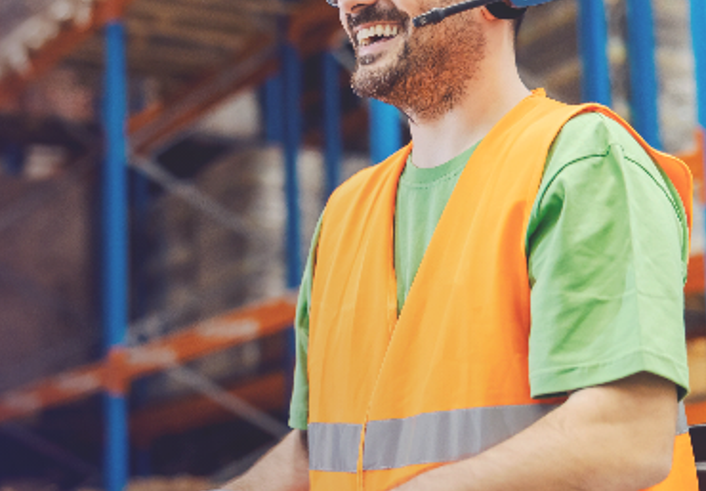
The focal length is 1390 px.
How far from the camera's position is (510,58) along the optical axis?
6.26ft

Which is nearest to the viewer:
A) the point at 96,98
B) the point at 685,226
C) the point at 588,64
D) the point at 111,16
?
the point at 685,226

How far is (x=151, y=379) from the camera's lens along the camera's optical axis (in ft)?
29.6

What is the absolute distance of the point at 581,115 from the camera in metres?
1.64

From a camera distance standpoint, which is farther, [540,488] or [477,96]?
[477,96]

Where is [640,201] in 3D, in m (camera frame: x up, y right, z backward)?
(0.05, 0.32, -1.55)

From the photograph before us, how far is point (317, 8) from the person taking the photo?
7.83 meters

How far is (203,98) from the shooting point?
8.67 meters

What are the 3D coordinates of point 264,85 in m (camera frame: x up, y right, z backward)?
(1.09, -0.60, -9.40)

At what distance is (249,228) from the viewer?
306 inches

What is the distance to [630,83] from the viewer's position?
588cm

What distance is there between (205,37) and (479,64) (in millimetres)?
6627

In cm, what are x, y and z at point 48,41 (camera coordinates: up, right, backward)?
(119, -177, -807)

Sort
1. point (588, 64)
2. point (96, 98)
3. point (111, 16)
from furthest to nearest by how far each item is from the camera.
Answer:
point (96, 98) > point (111, 16) > point (588, 64)

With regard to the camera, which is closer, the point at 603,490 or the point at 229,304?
the point at 603,490

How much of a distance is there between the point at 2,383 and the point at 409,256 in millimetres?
7263

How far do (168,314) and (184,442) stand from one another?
156 centimetres

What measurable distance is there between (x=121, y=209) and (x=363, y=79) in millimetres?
5724

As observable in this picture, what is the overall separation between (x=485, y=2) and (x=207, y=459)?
26.0 feet

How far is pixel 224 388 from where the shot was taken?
8.24 meters

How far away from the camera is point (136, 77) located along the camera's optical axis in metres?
9.17

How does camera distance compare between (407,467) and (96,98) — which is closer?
(407,467)

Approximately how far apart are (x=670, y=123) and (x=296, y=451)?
426cm
